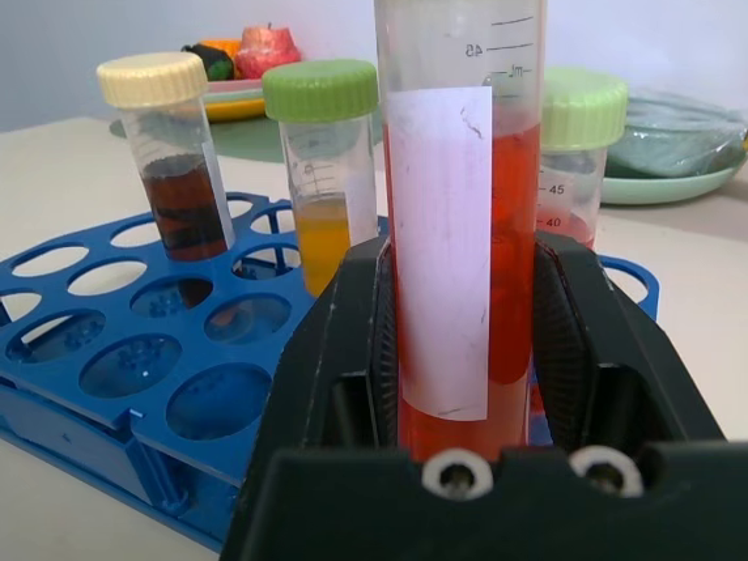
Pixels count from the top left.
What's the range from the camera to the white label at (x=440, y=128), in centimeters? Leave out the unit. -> 7.7
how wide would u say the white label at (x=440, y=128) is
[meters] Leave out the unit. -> 0.016
